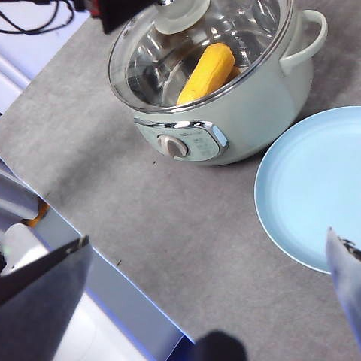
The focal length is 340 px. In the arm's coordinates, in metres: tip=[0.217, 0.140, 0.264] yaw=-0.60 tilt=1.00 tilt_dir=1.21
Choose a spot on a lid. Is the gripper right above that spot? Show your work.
Lid: pixel (251, 30)
Going straight down, the gripper lands at: (302, 341)
Error right in the image ≈ -0.003 m
Error up in the image ≈ 0.383 m
Image right, in the arm's axes = (cos(yaw), sin(yaw)) = (cos(-0.60), sin(-0.60)) = (0.825, -0.565)
Image up, in the arm's axes = (-sin(yaw), cos(yaw)) = (0.565, 0.825)
Move = error right × image right + error up × image up = -0.003 × (0.825, -0.565) + 0.383 × (0.565, 0.825) = (0.214, 0.318) m
Goal = tip + move = (0.217, 0.140) + (0.214, 0.318) = (0.431, 0.458) m
Distance to move = √(0.214² + 0.318²) = 0.383 m
Lined up (within 0.02 m)? 0.383 ≥ 0.02, so no
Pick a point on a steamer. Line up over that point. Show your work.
Steamer: pixel (259, 113)
Going straight down, the gripper lands at: (302, 341)
Error right in the image ≈ -0.003 m
Error up in the image ≈ 0.221 m
Image right, in the arm's axes = (cos(yaw), sin(yaw)) = (cos(-0.60), sin(-0.60)) = (0.825, -0.565)
Image up, in the arm's axes = (-sin(yaw), cos(yaw)) = (0.565, 0.825)
Move = error right × image right + error up × image up = -0.003 × (0.825, -0.565) + 0.221 × (0.565, 0.825) = (0.122, 0.184) m
Goal = tip + move = (0.217, 0.140) + (0.122, 0.184) = (0.339, 0.324) m
Distance to move = √(0.122² + 0.184²) = 0.221 m
Lined up before moving (within 0.02 m)? 0.221 ≥ 0.02, so no
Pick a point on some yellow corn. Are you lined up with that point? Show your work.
Yellow corn: pixel (206, 71)
Going straight down, the gripper lands at: (302, 341)
Error right in the image ≈ -0.065 m
Error up in the image ≈ 0.311 m
Image right, in the arm's axes = (cos(yaw), sin(yaw)) = (cos(-0.60), sin(-0.60)) = (0.825, -0.565)
Image up, in the arm's axes = (-sin(yaw), cos(yaw)) = (0.565, 0.825)
Move = error right × image right + error up × image up = -0.065 × (0.825, -0.565) + 0.311 × (0.565, 0.825) = (0.122, 0.293) m
Goal = tip + move = (0.217, 0.140) + (0.122, 0.293) = (0.339, 0.433) m
Distance to move = √(0.122² + 0.293²) = 0.317 m
Lined up (within 0.02 m)? 0.317 ≥ 0.02, so no
